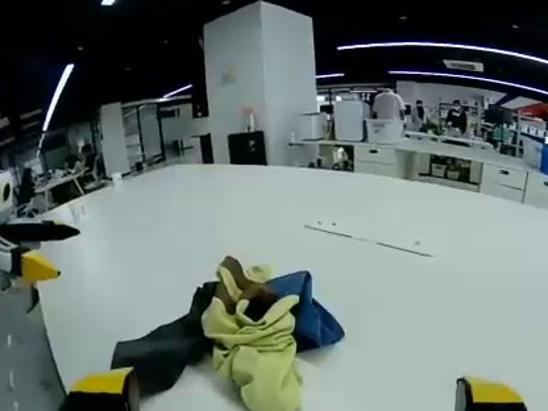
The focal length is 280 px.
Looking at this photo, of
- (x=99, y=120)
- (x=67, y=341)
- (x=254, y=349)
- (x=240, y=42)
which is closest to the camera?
(x=254, y=349)

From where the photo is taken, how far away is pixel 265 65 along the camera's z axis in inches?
110.99

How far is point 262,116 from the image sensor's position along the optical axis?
9.721 feet

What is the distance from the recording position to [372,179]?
3.266 feet

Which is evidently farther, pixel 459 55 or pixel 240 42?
pixel 459 55

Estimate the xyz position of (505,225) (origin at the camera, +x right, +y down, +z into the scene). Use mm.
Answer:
(593, 27, 536)

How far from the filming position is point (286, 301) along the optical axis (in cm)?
29.6

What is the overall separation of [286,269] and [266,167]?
0.933 metres

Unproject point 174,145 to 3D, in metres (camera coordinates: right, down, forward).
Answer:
(-2.234, -1.401, 5.922)

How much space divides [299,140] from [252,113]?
2.082ft

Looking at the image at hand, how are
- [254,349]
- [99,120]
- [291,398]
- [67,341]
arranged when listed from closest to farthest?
1. [291,398]
2. [254,349]
3. [67,341]
4. [99,120]

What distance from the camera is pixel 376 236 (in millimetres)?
555

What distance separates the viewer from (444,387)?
7.79 inches

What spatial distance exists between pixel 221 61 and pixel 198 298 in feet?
11.480

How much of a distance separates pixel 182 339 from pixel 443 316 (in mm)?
342

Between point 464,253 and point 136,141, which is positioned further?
point 136,141

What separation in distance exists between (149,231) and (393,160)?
6.946ft

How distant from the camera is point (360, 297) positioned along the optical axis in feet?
1.219

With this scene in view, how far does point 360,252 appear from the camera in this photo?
0.497m

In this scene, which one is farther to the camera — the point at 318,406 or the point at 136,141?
the point at 136,141

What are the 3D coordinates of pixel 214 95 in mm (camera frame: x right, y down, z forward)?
(-778, -1442, 3359)

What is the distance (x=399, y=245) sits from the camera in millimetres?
506

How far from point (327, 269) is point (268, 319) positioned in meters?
0.210
